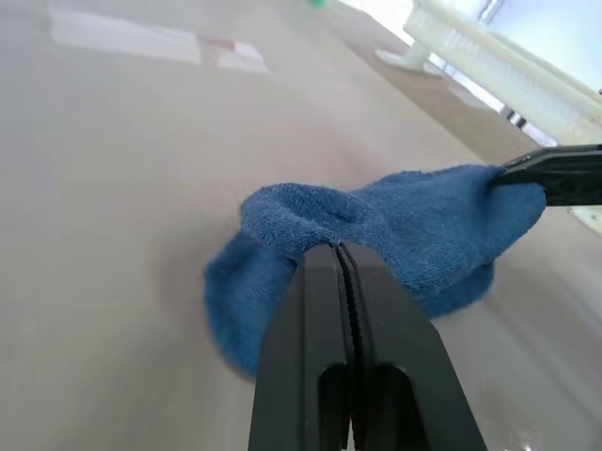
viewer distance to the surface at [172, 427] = 10 cm
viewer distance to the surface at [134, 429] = 10 cm
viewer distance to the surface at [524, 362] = 19 cm
